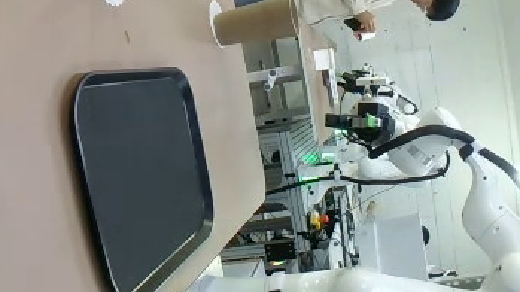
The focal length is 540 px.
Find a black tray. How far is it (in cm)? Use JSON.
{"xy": [142, 161], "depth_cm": 66.2}
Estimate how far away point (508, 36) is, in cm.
485.4
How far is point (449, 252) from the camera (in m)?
5.333
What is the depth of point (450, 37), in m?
5.126
